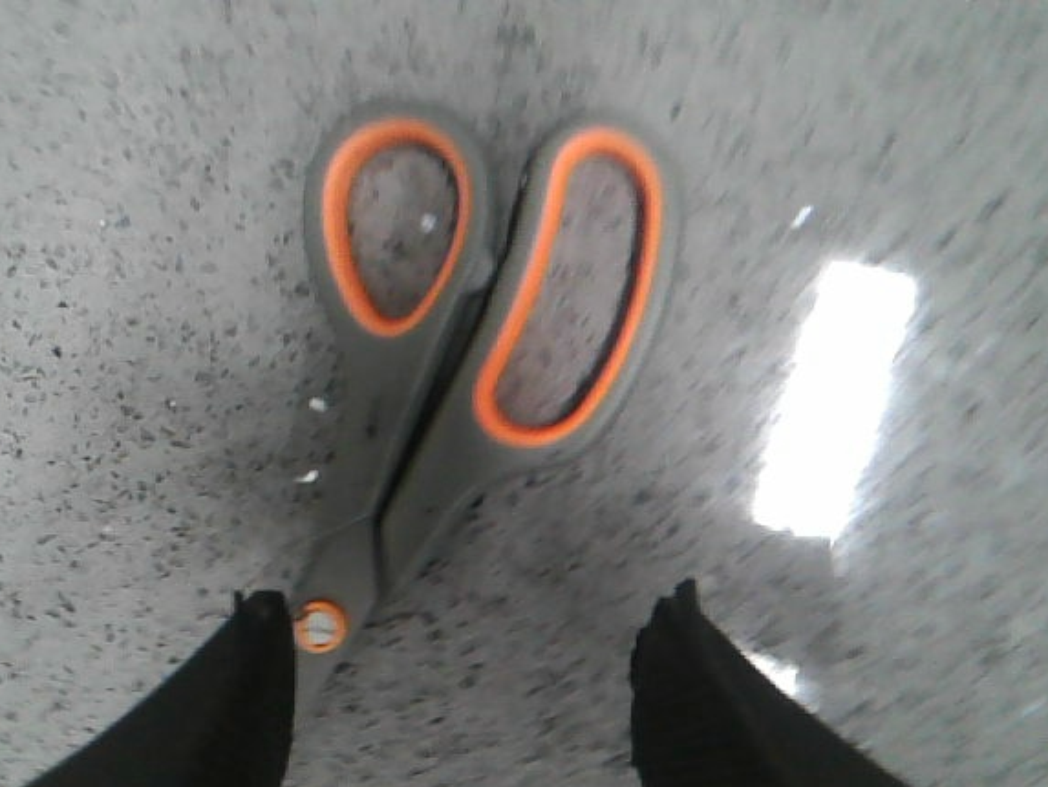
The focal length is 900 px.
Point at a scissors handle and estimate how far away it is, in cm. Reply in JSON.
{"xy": [474, 447], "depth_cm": 17.9}
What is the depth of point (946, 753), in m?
0.18
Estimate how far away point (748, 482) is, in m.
0.18
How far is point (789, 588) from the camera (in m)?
0.18
